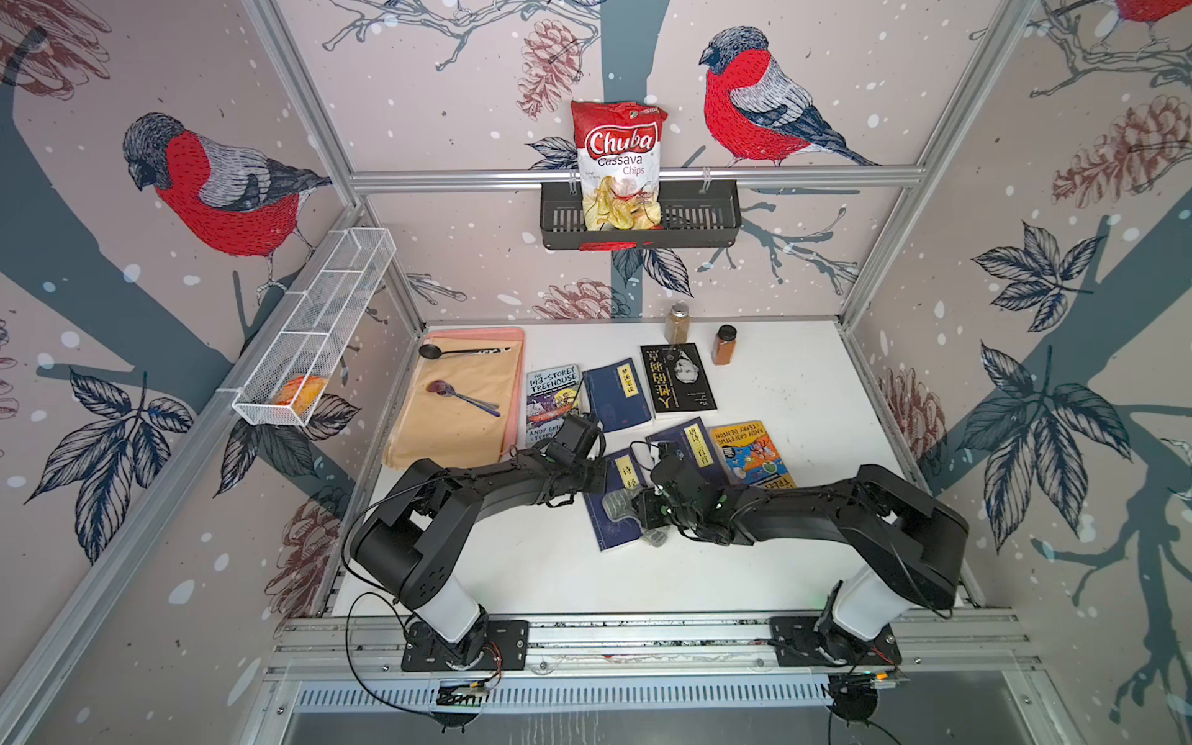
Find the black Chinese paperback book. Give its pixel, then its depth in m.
(678, 381), 1.087 m
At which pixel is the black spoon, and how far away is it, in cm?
(429, 351), 114.2 cm
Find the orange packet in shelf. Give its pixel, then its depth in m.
(300, 393), 0.654 m
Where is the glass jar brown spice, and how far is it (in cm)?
(678, 318), 111.9 cm
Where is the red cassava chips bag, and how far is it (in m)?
(618, 145), 0.830 m
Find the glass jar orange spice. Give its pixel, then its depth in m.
(724, 344), 1.081 m
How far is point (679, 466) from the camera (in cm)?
70.1
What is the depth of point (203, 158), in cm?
64.1
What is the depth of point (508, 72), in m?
0.824
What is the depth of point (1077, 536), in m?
0.671
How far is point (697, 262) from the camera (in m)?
1.172
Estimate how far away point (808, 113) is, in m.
0.886
